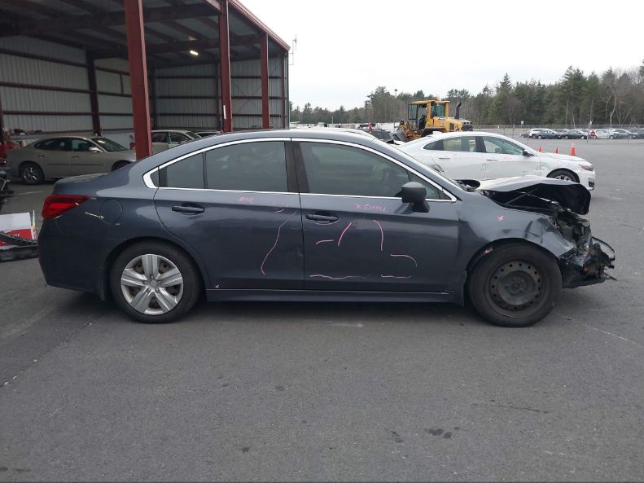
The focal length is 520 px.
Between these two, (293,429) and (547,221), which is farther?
(547,221)

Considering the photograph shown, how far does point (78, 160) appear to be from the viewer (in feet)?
50.6

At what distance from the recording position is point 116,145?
16.2 m

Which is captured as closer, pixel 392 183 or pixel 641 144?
pixel 392 183

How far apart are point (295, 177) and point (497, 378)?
2.25m

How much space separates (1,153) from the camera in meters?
16.7

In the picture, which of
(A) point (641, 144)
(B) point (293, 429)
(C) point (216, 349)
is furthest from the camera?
(A) point (641, 144)

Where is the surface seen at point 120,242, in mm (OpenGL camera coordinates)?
(-1721, -7, -4436)

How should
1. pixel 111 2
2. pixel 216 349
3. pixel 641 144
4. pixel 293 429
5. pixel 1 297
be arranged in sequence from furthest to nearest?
pixel 641 144, pixel 111 2, pixel 1 297, pixel 216 349, pixel 293 429

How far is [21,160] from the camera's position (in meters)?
15.5

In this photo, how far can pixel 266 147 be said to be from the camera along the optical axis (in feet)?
14.9

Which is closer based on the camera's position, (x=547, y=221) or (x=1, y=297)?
(x=547, y=221)

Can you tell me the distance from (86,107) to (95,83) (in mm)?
1401

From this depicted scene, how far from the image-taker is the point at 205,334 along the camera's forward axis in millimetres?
4310

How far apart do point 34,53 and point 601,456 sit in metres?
25.0

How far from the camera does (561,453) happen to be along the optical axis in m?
2.76

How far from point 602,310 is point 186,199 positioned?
12.9ft

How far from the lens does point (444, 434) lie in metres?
2.93

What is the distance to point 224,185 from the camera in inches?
177

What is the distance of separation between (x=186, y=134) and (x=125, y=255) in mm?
17298

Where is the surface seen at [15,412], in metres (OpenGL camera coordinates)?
(-1.86, -1.03, -3.14)

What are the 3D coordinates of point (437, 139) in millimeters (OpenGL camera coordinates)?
(2587, 2278, -11639)

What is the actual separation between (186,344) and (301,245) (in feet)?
4.00
